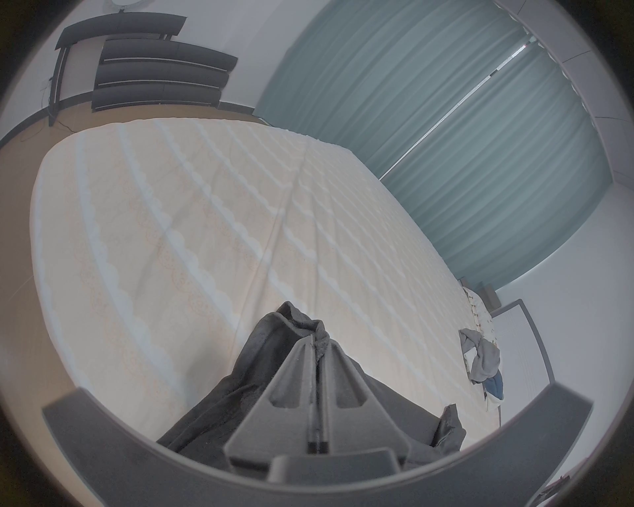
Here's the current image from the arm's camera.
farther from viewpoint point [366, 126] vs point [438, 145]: Point [366, 126].
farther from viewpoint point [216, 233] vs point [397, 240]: Point [397, 240].
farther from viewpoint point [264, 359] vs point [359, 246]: Point [359, 246].
